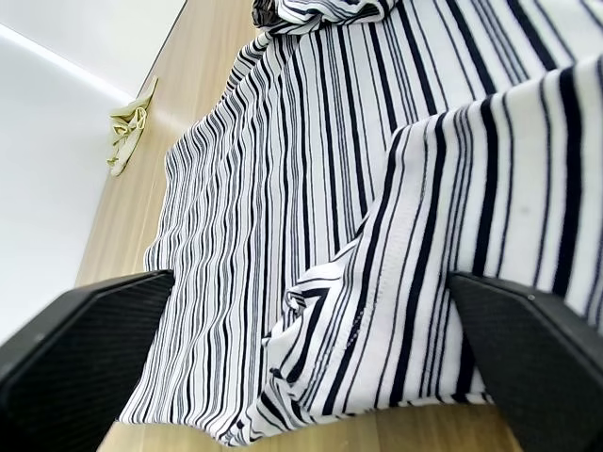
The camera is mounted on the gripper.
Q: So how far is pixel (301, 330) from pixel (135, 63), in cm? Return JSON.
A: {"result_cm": 99.8}
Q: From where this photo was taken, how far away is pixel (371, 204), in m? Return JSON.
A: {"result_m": 0.130}
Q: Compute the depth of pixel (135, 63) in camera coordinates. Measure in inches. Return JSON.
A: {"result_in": 31.6}
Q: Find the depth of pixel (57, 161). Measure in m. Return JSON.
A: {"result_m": 0.698}
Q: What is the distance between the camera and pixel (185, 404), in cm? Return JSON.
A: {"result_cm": 19.8}
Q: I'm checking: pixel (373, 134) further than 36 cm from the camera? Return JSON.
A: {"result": false}
